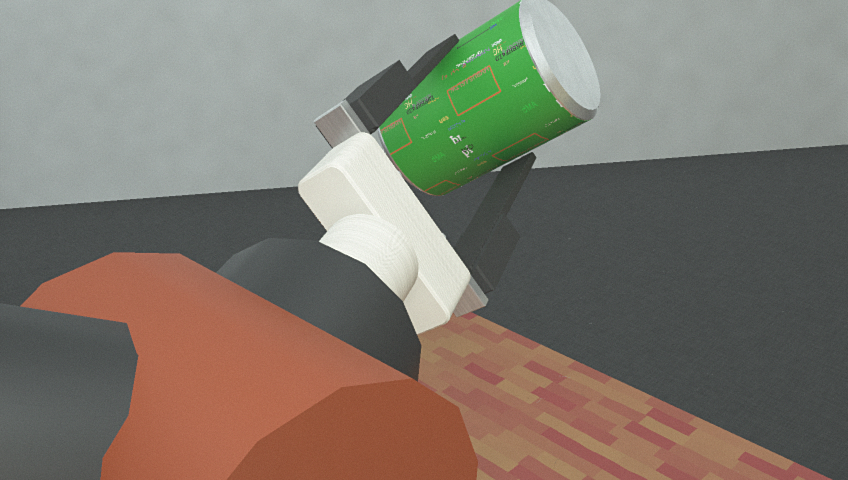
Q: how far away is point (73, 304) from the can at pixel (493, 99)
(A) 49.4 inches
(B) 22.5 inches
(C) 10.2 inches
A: (C) 10.2 inches
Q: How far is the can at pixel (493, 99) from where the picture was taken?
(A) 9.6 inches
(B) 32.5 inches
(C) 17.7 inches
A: (C) 17.7 inches
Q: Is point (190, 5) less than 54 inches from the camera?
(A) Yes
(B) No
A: (B) No
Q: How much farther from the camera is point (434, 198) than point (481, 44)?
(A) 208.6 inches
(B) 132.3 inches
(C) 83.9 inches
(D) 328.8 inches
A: (C) 83.9 inches
